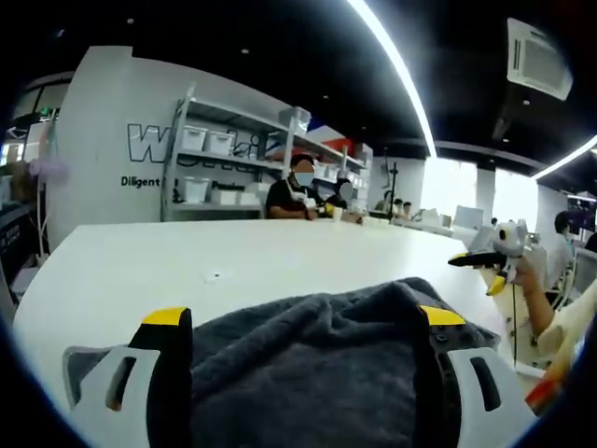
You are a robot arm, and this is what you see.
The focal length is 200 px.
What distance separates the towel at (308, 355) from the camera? 0.20 meters.
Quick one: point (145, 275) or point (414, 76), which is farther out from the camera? Point (414, 76).
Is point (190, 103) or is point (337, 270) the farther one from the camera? Point (190, 103).
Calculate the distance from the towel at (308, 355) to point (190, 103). 2.30 meters.
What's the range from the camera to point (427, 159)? 5.29 meters.
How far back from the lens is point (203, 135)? 1.74 meters.
